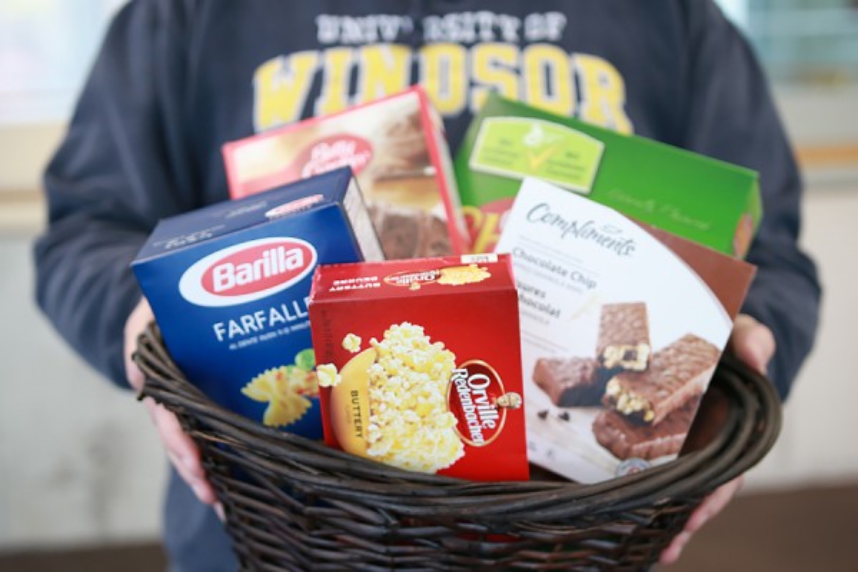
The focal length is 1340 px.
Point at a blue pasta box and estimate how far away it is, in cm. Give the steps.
Location: (255, 293)
Opposite edges: (212, 399), (298, 182)
Apparent size = √((298 - 212)² + (399 - 182)²) = 233 px
Real size ≈ 14.5 cm
Depth = focal length · real size / apparent size = 1340 · 14.5 / 233 = 83.4 cm
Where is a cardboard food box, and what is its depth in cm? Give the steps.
Location: (601, 178)
Opposite edges: (461, 149), (761, 209)
Apparent size = √((761 - 461)² + (209 - 149)²) = 306 px
Real size ≈ 22.0 cm
Depth = focal length · real size / apparent size = 1340 · 22.0 / 306 = 96.3 cm
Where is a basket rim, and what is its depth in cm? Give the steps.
Location: (472, 494)
Opposite edges: (140, 396), (752, 465)
Apparent size = √((752 - 140)² + (465 - 396)²) = 616 px
Real size ≈ 34.9 cm
Depth = focal length · real size / apparent size = 1340 · 34.9 / 616 = 75.9 cm
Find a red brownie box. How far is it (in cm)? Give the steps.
Location: (378, 165)
Opposite edges: (226, 145), (458, 196)
Apparent size = √((458 - 226)² + (196 - 145)²) = 238 px
Real size ≈ 17.1 cm
Depth = focal length · real size / apparent size = 1340 · 17.1 / 238 = 96.3 cm
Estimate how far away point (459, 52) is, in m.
1.128
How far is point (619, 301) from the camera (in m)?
0.866
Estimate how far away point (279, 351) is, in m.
0.841
